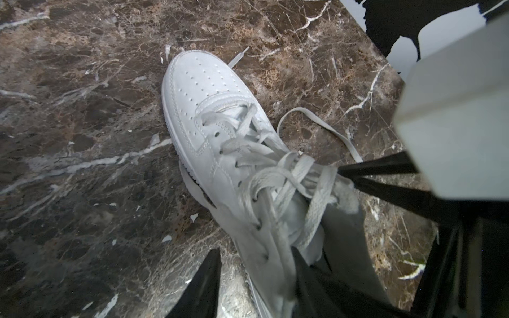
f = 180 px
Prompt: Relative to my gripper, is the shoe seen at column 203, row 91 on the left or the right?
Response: left

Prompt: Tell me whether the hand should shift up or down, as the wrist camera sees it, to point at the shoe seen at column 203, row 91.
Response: up

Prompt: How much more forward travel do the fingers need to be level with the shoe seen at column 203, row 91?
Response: around 113 millimetres

